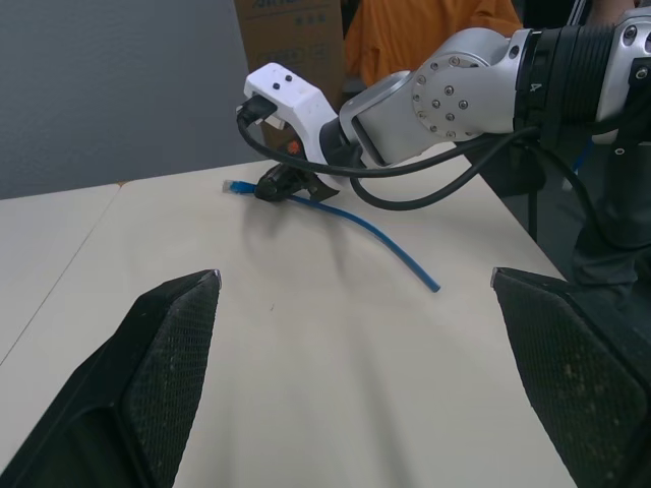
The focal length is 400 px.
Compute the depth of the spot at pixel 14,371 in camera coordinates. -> Roughly 277 millimeters.
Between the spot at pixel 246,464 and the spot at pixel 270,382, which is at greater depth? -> The spot at pixel 270,382.
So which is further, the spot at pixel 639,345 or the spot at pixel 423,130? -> The spot at pixel 423,130.
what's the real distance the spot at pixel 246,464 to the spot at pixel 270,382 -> Roughly 48 millimeters.
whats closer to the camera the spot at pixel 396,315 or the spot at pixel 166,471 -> The spot at pixel 166,471.
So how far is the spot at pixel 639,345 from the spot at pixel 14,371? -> Roughly 350 millimeters.
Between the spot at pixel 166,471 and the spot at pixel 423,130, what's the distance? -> Roughly 243 millimeters.
